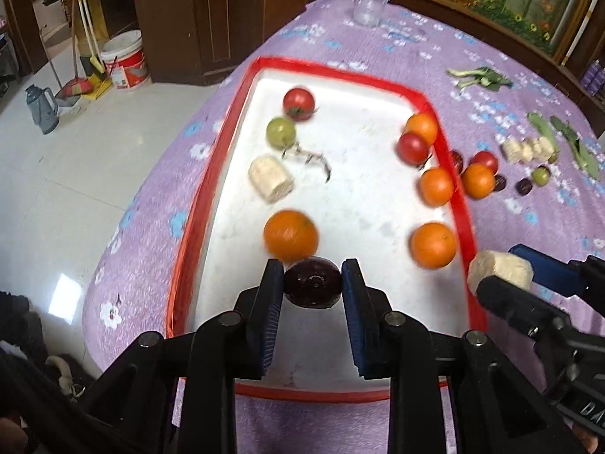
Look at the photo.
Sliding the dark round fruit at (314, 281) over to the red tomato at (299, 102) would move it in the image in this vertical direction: up.
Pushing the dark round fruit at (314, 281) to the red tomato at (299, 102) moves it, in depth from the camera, farther
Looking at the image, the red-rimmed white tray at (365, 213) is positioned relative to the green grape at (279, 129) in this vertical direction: down.
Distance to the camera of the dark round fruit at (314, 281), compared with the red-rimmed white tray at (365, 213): closer.
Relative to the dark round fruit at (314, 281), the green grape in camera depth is farther.
